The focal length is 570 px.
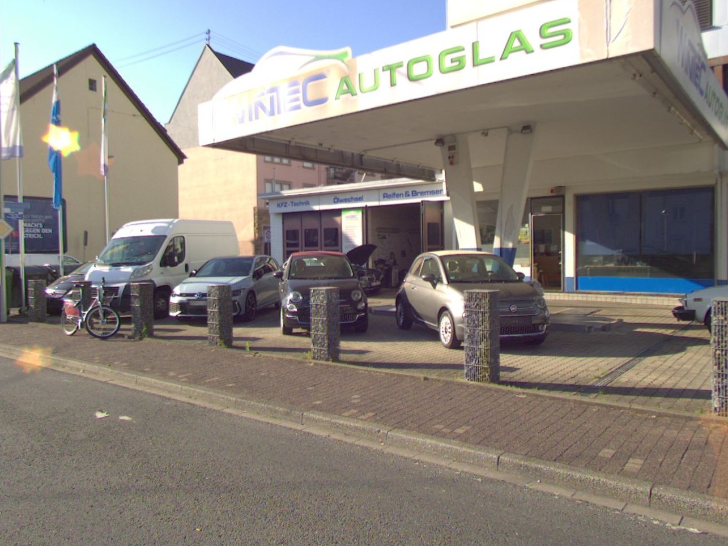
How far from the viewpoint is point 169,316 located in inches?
474

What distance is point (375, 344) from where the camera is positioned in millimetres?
9390

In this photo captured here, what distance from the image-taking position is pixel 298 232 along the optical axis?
24219 millimetres

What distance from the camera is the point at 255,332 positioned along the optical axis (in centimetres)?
1075

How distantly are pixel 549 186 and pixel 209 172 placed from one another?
32193 millimetres

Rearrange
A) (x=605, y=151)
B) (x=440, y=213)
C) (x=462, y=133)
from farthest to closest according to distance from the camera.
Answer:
(x=440, y=213) > (x=605, y=151) > (x=462, y=133)

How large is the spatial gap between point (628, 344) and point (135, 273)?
10.4m

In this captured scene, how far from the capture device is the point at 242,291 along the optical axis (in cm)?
1215

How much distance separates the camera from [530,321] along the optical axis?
27.6 feet

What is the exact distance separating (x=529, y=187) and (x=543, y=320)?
4162 millimetres

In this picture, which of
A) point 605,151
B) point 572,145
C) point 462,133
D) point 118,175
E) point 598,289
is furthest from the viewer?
point 118,175

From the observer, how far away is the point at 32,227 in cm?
2797

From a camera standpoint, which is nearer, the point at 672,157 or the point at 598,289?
the point at 672,157

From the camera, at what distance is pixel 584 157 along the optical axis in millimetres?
15869

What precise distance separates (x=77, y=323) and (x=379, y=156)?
823 cm

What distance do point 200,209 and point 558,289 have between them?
3180cm

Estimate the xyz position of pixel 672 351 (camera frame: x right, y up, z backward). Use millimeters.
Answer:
(4389, -1087, -8402)

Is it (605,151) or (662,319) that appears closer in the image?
(662,319)

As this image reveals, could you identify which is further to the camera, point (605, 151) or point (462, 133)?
point (605, 151)

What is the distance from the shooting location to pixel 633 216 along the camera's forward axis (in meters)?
15.9

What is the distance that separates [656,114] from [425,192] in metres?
9.62

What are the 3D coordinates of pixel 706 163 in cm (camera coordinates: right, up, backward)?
(834, 261, -1427)

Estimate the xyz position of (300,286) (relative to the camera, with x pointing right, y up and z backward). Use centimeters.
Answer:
(-117, -24, -1027)
